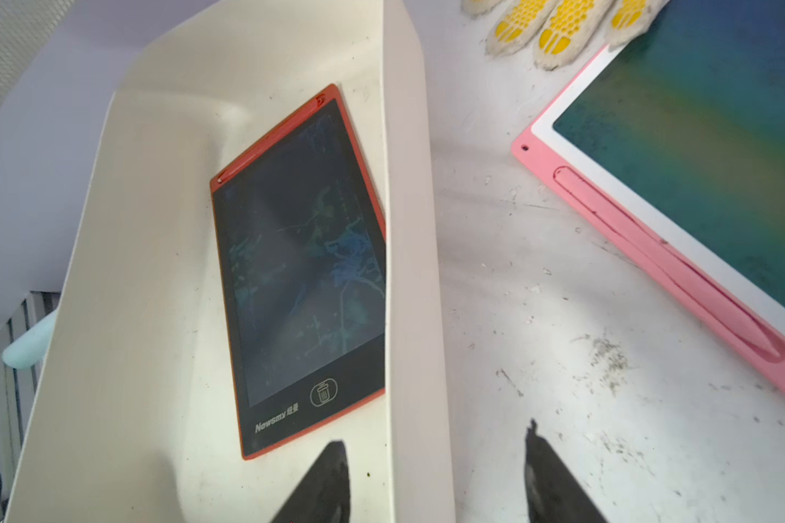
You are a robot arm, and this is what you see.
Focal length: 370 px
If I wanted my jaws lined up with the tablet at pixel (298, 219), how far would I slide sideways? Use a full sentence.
The left-right offset of the tablet at pixel (298, 219) with respect to the end effector is 9.7 cm left.
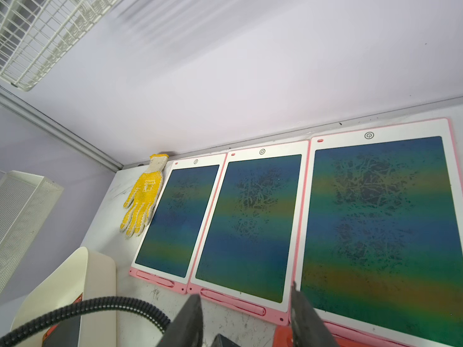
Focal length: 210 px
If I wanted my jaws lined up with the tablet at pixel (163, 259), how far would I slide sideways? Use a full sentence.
The left-right offset of the tablet at pixel (163, 259) with respect to the end effector is 17.1 cm left.
